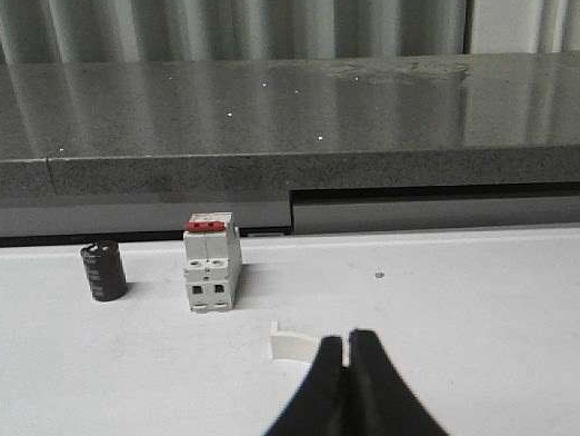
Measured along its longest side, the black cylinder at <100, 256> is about 52 mm.
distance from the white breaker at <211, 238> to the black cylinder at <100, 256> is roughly 95 mm
